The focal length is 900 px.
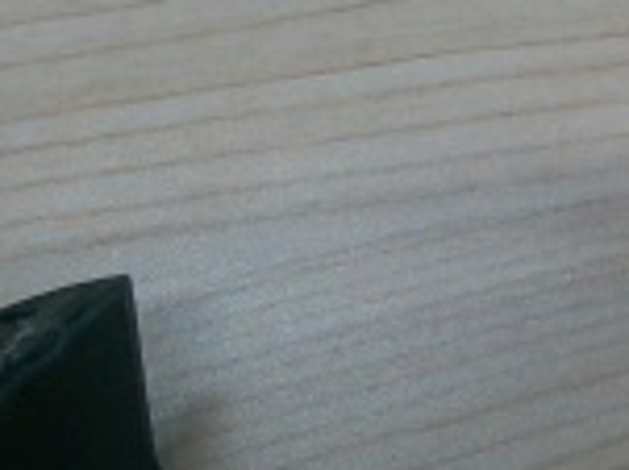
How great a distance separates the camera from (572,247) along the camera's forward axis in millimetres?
103

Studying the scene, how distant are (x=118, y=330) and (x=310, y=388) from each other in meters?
0.027

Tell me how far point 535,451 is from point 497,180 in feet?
0.110

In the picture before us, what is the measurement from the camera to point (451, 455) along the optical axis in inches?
3.71

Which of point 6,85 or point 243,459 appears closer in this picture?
point 243,459

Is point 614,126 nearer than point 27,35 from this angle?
Yes

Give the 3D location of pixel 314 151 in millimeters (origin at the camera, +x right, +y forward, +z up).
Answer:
(1, 115, 10)

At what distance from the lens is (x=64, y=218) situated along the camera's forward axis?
0.117 metres

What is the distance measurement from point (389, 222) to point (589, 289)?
25 mm

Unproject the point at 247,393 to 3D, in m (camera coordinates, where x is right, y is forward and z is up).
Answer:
(-0.007, 0.102, -0.017)

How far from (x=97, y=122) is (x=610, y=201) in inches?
2.56

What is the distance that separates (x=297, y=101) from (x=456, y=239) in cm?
2.8

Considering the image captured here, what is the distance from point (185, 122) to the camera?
0.120 m

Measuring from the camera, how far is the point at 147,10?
13.0cm

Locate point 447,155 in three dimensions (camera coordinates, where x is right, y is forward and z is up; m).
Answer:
(0.017, 0.111, 0.010)

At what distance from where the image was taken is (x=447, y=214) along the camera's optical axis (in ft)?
0.353

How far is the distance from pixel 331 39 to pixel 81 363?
6.2 centimetres

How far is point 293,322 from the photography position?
105 mm

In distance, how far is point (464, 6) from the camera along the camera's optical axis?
0.399 feet

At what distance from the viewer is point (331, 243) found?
0.109 metres
